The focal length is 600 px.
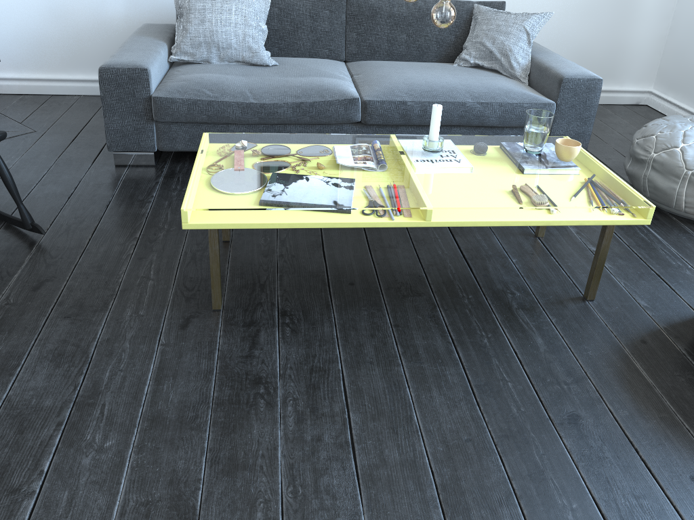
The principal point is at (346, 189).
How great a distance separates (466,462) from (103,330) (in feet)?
3.57

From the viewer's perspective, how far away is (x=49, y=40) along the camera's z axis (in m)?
3.63

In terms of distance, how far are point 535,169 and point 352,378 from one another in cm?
1037

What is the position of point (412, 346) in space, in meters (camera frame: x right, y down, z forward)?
(0.19, 0.47, 1.78)

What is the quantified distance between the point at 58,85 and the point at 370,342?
2917mm

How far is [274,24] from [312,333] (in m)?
2.05

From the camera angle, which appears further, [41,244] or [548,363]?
[41,244]

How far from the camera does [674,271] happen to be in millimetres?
2229

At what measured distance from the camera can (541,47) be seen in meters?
3.44

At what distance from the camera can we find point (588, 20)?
156 inches

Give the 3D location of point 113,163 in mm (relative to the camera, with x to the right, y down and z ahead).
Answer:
(-1116, -122, 2853)

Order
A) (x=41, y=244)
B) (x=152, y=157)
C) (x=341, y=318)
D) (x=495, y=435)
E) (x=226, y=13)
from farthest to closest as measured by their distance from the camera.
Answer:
(x=226, y=13) → (x=152, y=157) → (x=41, y=244) → (x=341, y=318) → (x=495, y=435)

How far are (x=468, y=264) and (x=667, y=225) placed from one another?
3.28ft

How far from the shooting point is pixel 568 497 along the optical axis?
4.40 ft

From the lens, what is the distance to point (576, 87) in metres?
2.90

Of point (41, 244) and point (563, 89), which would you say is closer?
point (41, 244)

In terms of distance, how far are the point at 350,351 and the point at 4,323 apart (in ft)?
3.37

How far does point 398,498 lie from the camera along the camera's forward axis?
4.31 ft

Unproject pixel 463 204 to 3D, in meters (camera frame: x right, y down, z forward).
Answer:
(2.20, 0.29, 11.29)

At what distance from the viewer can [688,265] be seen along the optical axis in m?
2.28

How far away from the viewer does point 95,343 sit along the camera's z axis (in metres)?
1.71

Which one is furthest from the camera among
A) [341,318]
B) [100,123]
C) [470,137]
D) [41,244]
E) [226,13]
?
[470,137]

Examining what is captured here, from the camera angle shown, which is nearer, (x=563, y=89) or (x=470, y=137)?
(x=563, y=89)
